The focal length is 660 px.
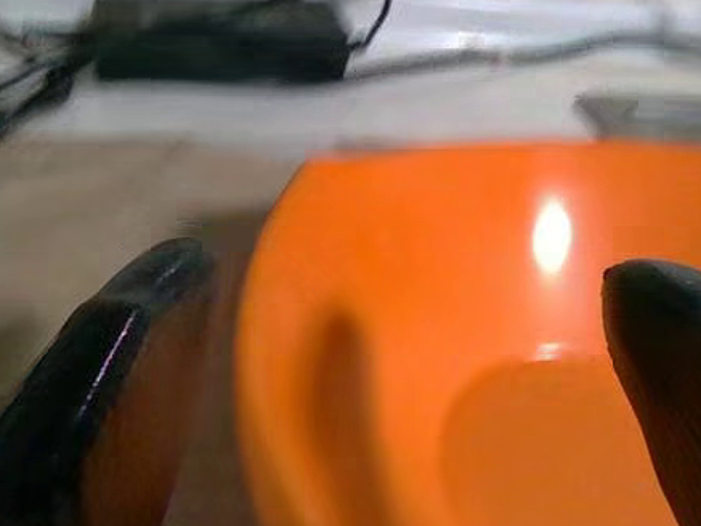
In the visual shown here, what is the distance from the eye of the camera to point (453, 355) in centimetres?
19.5

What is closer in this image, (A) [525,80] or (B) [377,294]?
(B) [377,294]

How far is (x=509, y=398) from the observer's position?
19.5 cm

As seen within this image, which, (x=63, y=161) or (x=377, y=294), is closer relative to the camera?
(x=377, y=294)

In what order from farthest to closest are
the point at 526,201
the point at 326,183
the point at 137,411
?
the point at 526,201
the point at 326,183
the point at 137,411

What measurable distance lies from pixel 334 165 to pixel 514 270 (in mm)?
70

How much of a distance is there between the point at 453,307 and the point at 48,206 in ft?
0.518

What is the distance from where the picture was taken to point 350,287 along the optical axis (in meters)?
0.169

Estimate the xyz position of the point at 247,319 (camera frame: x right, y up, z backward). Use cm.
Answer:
(-2.1, -1.2, -13.5)

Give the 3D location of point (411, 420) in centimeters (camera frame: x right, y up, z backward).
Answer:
(1.7, -4.2, -17.5)

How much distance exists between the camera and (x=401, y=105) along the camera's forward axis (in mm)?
353

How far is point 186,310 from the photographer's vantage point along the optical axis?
8.7cm

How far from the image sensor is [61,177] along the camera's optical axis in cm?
26.1

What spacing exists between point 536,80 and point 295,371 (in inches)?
12.42

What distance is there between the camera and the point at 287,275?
152 mm

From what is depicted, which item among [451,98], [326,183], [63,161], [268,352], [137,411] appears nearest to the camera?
[137,411]

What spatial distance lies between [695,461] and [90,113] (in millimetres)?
297

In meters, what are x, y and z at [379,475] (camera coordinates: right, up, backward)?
(0.007, -0.048, -0.148)

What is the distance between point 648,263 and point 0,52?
33.3cm

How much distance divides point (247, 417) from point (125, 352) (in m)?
0.049

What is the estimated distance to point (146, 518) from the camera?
7.6 centimetres

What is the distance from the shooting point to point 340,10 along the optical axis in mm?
367

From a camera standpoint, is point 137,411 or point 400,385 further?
point 400,385
